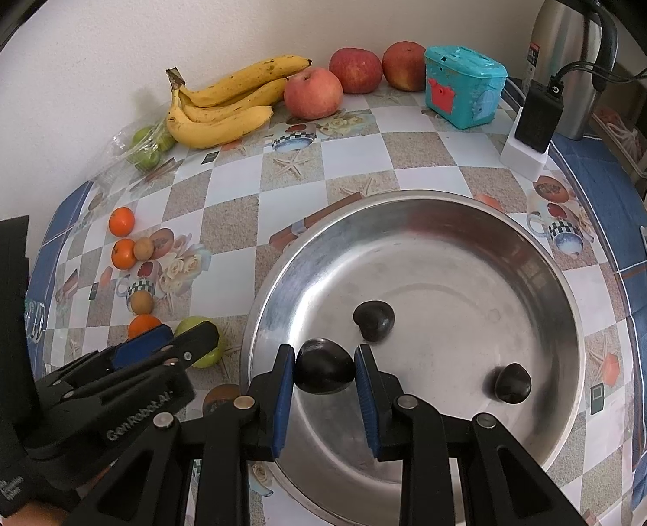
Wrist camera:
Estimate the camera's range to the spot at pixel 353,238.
193 millimetres
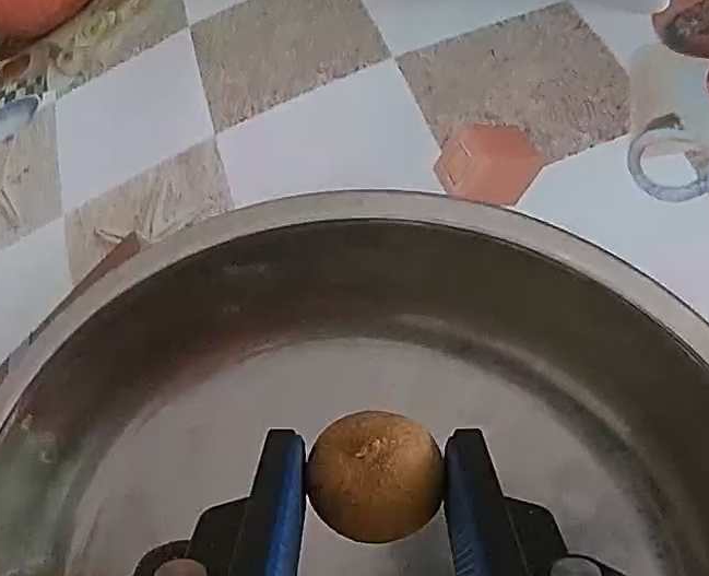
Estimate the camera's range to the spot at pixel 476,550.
87 millimetres
